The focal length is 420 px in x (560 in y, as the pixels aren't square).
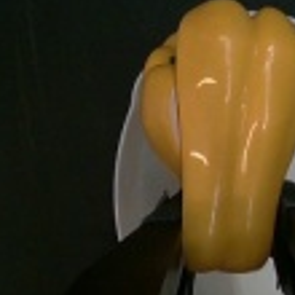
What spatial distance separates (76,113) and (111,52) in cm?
2.9

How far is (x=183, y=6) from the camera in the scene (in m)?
0.21

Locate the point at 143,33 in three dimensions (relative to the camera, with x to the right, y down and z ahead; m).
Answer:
(-0.002, -0.043, 0.214)

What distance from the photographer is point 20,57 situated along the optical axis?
0.23m

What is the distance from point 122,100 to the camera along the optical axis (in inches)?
8.55

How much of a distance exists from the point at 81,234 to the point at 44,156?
36 mm

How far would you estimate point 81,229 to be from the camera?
0.730 feet

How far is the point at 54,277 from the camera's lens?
226 mm

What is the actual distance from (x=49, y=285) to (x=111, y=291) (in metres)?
0.15

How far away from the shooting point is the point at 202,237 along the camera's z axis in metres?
0.10

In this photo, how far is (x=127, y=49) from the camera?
8.51 inches

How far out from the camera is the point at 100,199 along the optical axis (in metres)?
0.22

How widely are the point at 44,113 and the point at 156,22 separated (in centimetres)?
6.7

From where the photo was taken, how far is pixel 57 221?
0.738ft

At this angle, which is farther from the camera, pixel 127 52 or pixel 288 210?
pixel 127 52

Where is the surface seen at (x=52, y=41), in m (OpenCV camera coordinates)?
(-0.048, -0.040, 0.224)

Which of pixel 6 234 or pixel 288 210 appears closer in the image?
pixel 288 210

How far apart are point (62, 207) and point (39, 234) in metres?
0.02

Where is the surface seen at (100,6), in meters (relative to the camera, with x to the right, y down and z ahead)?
(-0.023, -0.053, 0.218)

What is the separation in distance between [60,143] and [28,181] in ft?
0.07
